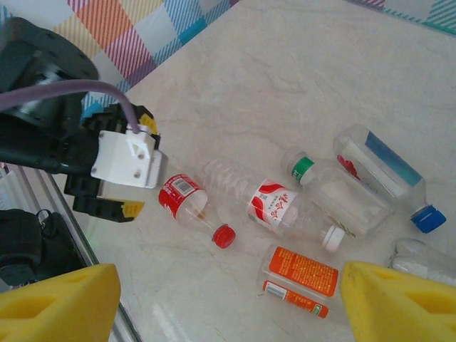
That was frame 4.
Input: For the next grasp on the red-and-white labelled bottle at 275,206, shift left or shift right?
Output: Right.
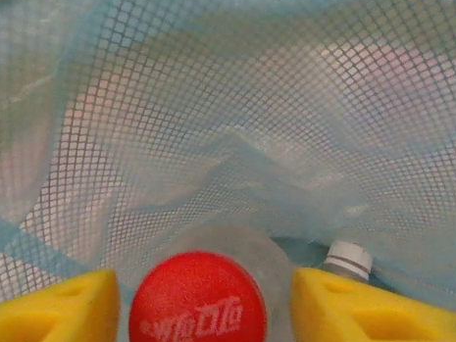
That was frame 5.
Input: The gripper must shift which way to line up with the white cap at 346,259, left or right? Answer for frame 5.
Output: Right.
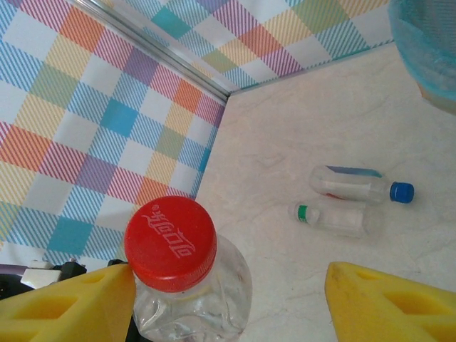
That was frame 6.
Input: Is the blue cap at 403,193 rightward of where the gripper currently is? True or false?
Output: True.
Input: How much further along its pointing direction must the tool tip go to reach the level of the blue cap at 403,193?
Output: 28.7 cm.
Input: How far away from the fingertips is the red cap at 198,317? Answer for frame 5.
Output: 1.3 cm.
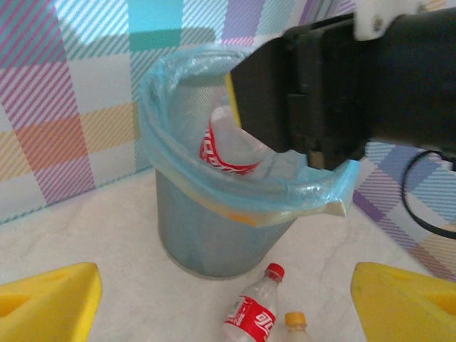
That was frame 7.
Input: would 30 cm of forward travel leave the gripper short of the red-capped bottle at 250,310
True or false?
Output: False.
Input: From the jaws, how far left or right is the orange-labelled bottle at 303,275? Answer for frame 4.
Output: Right 8.7 cm.
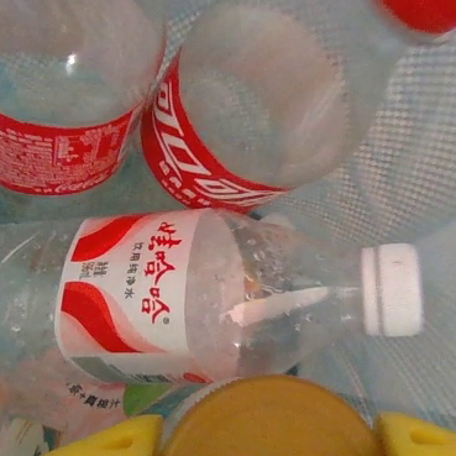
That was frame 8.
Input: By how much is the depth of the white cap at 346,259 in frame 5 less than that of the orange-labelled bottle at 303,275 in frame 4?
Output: 5.0 cm.
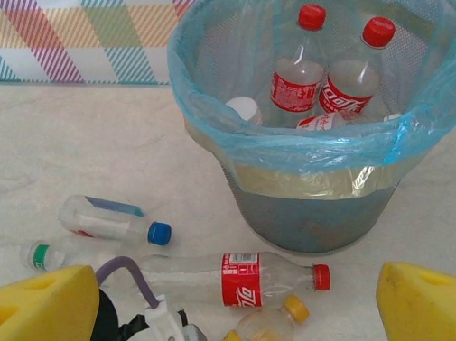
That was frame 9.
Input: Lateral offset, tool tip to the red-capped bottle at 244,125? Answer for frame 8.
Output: Left 0.7 cm.
